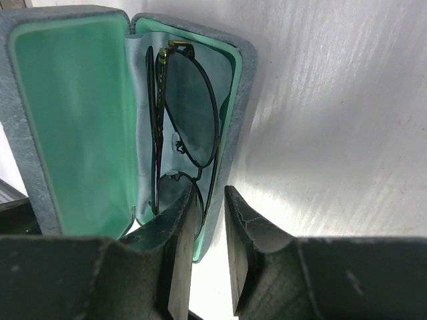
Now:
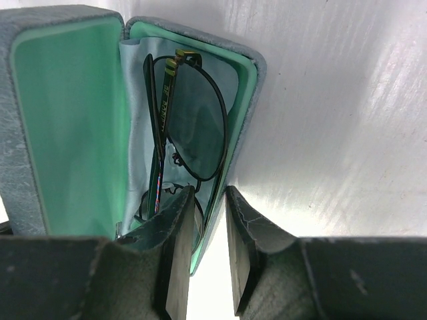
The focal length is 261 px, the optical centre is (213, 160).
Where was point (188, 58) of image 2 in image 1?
[181, 48]
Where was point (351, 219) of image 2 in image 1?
[350, 213]
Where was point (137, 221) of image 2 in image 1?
[150, 206]
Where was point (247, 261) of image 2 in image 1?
on the gripper
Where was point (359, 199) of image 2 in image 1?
[357, 192]
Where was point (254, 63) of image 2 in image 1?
[238, 51]
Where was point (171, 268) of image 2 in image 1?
on the gripper
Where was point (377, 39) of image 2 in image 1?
[364, 20]
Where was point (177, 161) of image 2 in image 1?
[180, 148]
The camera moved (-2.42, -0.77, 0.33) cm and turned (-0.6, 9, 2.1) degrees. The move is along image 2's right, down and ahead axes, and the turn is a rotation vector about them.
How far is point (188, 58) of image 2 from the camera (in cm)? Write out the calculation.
Same point in image 1: (181, 48)
Lens distortion: small
Corrected for the turn = (181, 48) rotated by (0.6, -9, -2.1) degrees = (134, 43)
Parallax in x = 134 − 188 = -54 px
Pixels from centre = 134 − 213 = -79 px
Depth = (focal length × move right − pixels from centre × move ahead) ÷ parallax = (261 × (-2.42) − (-79) × 0.33) ÷ (-54) = (-631.62 − (-26.07)) ÷ (-54) = -605.55 ÷ (-54) = 11.2 cm
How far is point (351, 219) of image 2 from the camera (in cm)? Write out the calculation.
Same point in image 1: (350, 213)
Lens distortion: small
Corrected for the turn = (350, 213) rotated by (0.6, -9, -2.1) degrees = (303, 203)
Parallax in x = 303 − 351 = -48 px
Pixels from centre = 303 − 213 = 90 px
Depth = (focal length × move right − pixels from centre × move ahead) ÷ parallax = (261 × (-2.42) − 90 × 0.33) ÷ (-48) = (-631.62 − 29.7) ÷ (-48) = -661.32 ÷ (-48) = 13.8 cm
